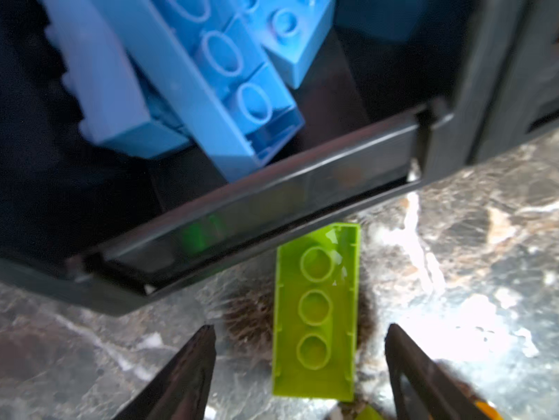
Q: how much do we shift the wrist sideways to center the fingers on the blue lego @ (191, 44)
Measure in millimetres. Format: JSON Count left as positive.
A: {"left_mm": 31}
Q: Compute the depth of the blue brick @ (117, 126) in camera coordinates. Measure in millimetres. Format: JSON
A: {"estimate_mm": 74}
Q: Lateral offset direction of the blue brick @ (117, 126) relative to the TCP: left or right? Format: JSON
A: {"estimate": "left"}
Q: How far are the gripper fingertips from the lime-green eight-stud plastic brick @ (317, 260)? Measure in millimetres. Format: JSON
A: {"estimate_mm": 30}
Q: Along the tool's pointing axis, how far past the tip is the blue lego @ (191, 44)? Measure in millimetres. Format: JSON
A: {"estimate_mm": 24}
